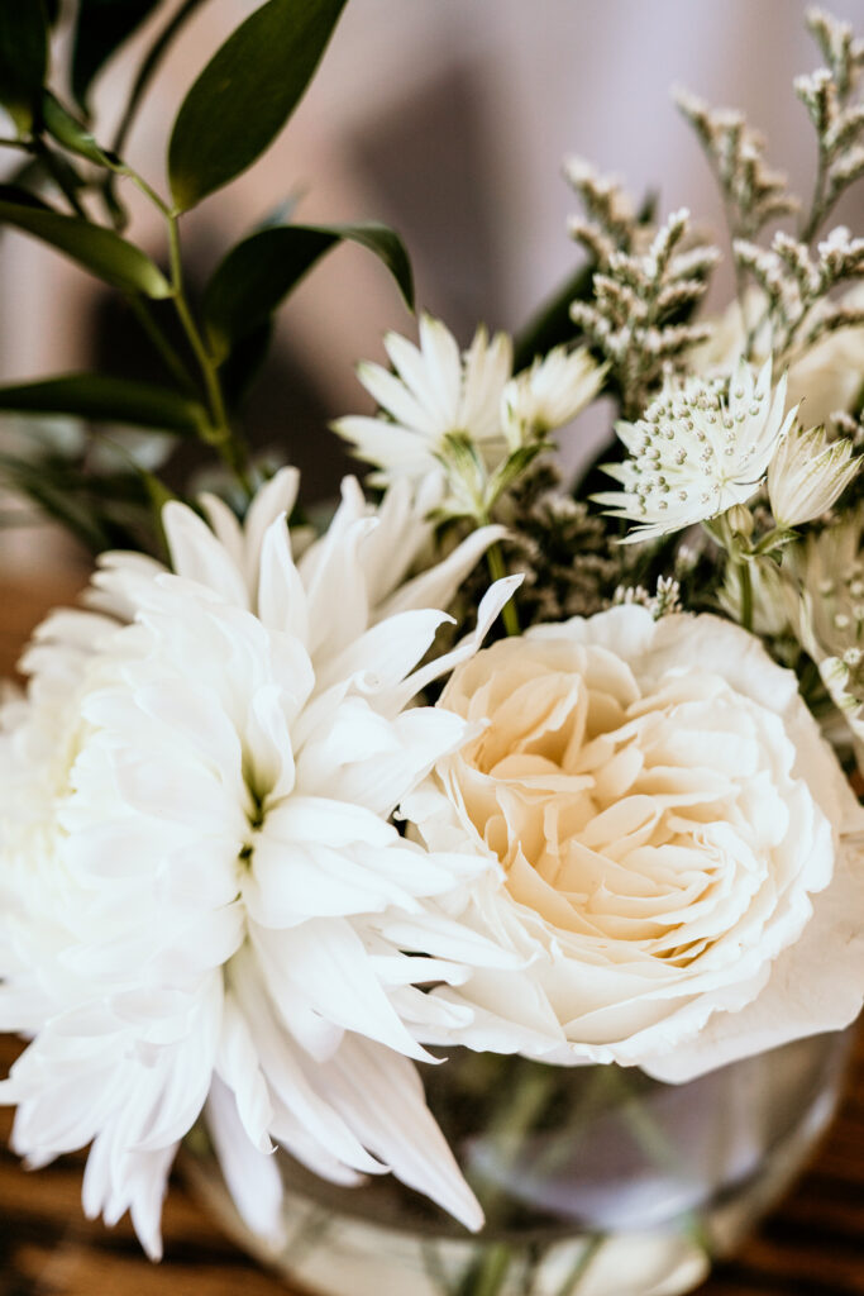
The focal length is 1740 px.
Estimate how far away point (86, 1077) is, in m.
0.315
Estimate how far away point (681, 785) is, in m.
0.300
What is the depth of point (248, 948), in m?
0.310
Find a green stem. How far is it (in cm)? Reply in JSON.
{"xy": [205, 366], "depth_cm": 34.3}
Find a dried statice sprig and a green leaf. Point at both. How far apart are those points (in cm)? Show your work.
Dried statice sprig: at (639, 287), depth ≈ 31.0 cm
Green leaf: at (281, 272), depth ≈ 34.1 cm
Gap in the image plane ≈ 6.7 cm
Depth gap = 34.1 - 31.0 = 3.1 cm
Total distance = sqrt(gap in the image plane^2 + depth gap^2) = sqrt(6.7^2 + 3.1^2) = 7.4 cm
